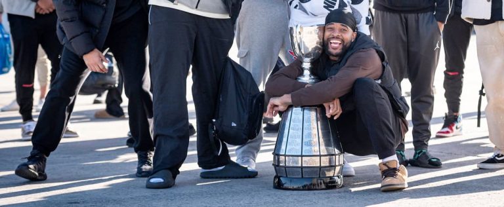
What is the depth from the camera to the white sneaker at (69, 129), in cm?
839.5
